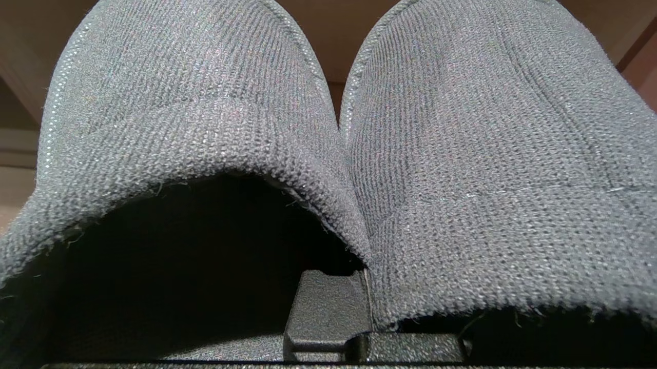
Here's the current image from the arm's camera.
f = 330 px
(1) How far away does the spot at pixel (x=640, y=76) sit from the point where this was shot? (Unit: cm) No need to be exact.
Solution: approx. 55 cm
